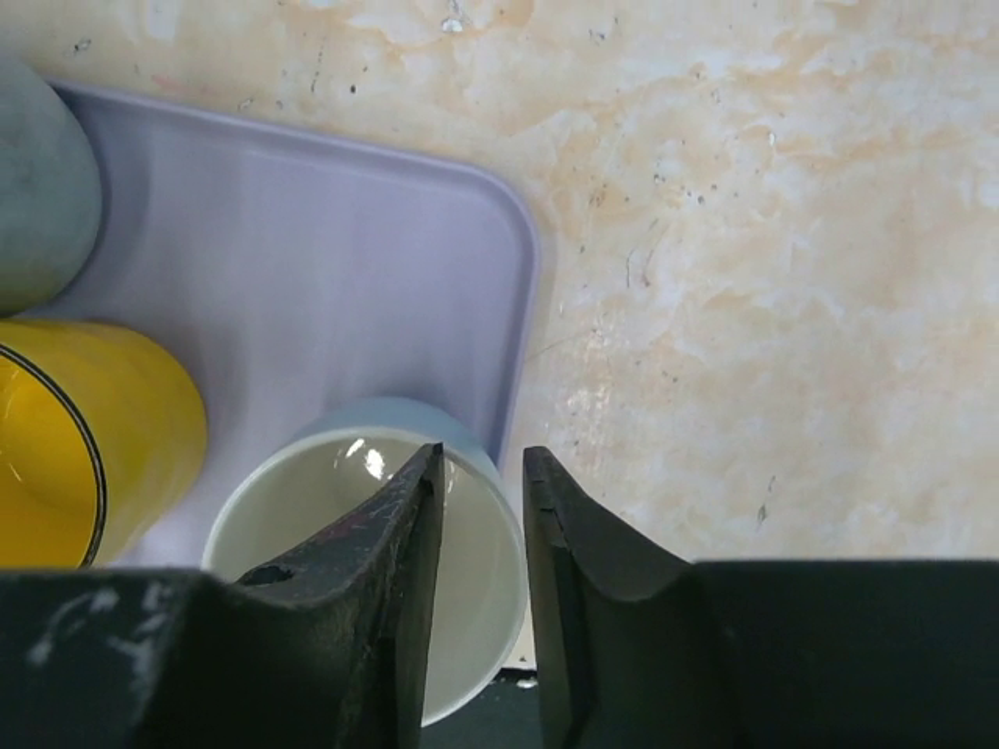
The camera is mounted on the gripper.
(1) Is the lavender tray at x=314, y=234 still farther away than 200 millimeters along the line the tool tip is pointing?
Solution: nope
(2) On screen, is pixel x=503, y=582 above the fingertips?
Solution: Nope.
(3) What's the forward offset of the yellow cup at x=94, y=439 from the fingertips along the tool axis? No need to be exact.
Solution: About 10 millimeters.
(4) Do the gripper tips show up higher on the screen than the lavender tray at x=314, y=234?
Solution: Nope.
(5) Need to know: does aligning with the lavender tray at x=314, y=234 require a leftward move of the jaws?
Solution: yep
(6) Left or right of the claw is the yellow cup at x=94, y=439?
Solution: Left!
